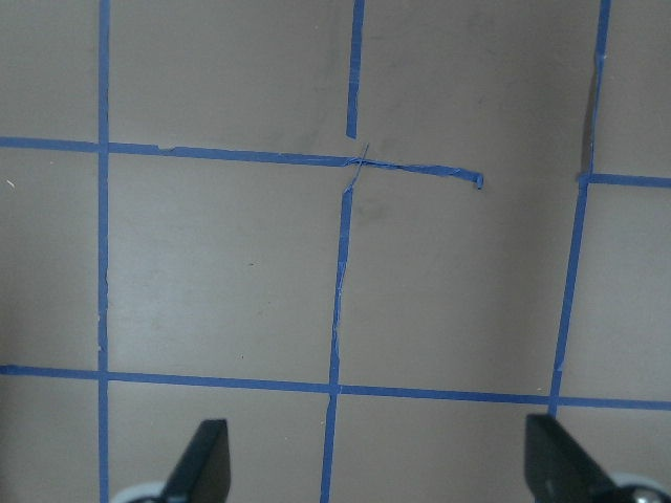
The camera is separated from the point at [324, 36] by 18.1 inches.
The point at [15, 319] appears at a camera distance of 19.5 inches.
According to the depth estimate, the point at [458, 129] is 18.7 inches from the camera.
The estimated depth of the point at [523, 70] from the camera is 18.4 inches.
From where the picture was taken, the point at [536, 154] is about 18.8 inches away.
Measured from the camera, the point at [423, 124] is 18.6 inches away.
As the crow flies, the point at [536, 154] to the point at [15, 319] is 21.7 inches.
